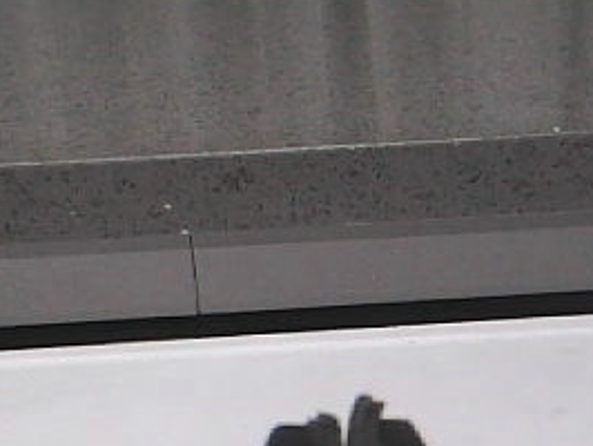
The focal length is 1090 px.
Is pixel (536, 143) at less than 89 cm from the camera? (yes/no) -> Yes
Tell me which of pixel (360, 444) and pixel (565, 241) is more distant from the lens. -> Pixel (565, 241)
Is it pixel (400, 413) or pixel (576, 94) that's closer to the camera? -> Pixel (400, 413)
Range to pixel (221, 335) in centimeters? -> 56.0 cm
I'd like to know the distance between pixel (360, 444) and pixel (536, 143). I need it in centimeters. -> 39.9 cm
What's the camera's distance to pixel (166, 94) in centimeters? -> 60.4 cm
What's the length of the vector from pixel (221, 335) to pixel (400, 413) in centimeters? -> 12.3 cm
